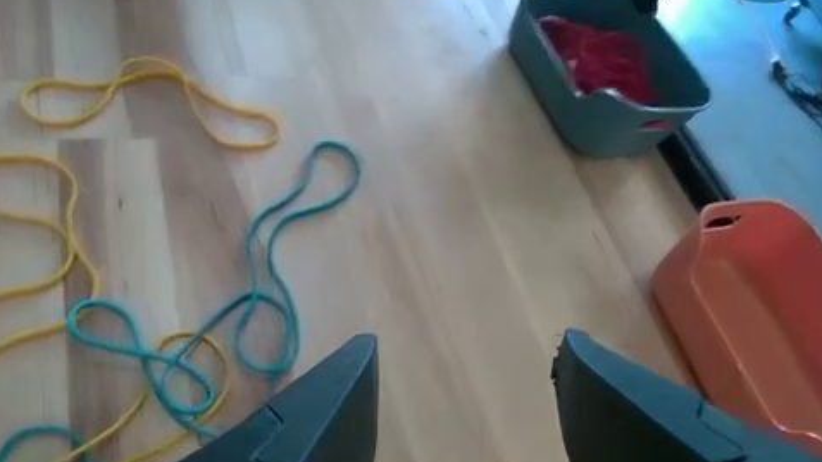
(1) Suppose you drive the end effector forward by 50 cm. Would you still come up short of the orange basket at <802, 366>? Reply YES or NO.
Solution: NO
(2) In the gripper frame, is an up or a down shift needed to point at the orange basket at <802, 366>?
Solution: down
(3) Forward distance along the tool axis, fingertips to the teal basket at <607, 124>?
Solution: approximately 28.7 cm
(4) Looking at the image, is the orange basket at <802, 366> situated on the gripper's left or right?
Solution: right
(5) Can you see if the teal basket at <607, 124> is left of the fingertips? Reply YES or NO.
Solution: NO
